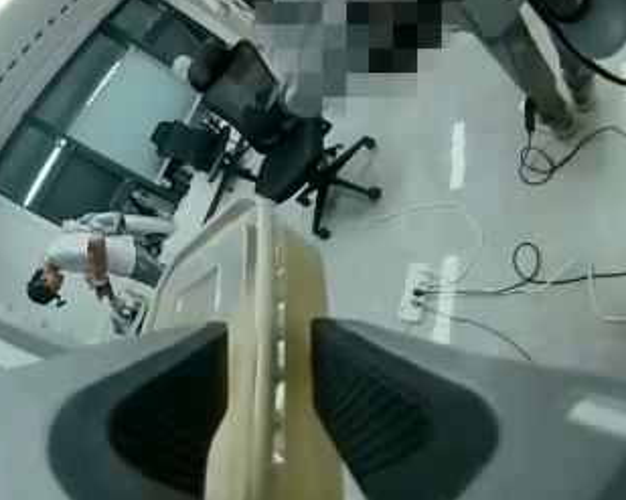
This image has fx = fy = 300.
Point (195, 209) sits 293 cm from the camera.
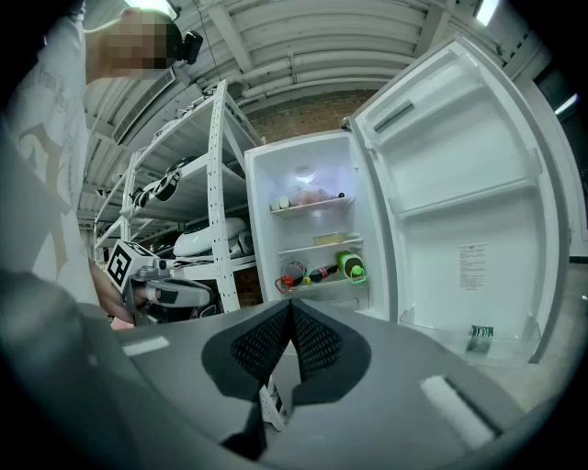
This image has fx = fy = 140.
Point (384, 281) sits 43 cm from the camera.
